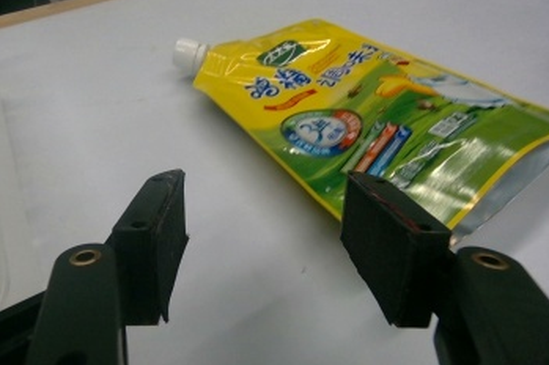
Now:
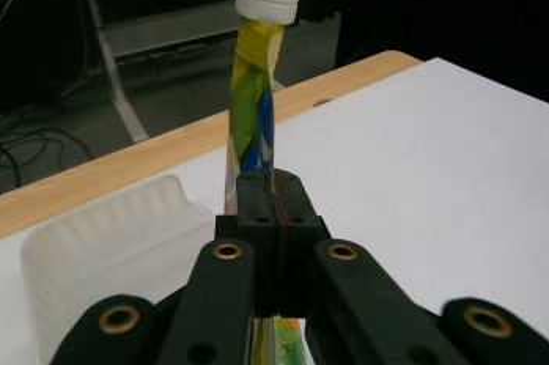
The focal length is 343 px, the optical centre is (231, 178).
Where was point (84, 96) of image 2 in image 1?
hidden
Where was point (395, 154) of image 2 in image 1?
[302, 8]
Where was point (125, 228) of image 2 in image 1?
out of view
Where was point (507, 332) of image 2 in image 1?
on the gripper
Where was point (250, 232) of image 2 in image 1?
on the gripper
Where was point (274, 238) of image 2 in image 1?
on the gripper
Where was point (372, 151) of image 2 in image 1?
[272, 7]
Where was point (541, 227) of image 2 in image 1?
[481, 68]
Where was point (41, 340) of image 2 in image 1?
out of view
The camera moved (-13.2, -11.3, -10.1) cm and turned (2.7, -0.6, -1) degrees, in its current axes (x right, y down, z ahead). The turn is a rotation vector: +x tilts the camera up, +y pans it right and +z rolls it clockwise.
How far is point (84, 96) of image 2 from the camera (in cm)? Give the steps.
In image 1: hidden, so can't triangulate
Depth ~ 174.4 cm
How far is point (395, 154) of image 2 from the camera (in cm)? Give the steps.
In image 1: (302, 8)
Lens distortion: small
Without the rotation = (302, 8) rotated by (-2.7, 0.6, 1) degrees = (307, 29)
Shift in y = 29 - 154 = -125 px
Pixels from centre = 29 - 178 = -149 px
Depth = (focal length * move down - pixels from centre * move ahead) / shift = (343 * (-11.3) - (-149) * (-10.1)) / (-125) = (-3875.9 - 1504.9) / (-125) = -5380.8 / (-125) = 43.0 cm
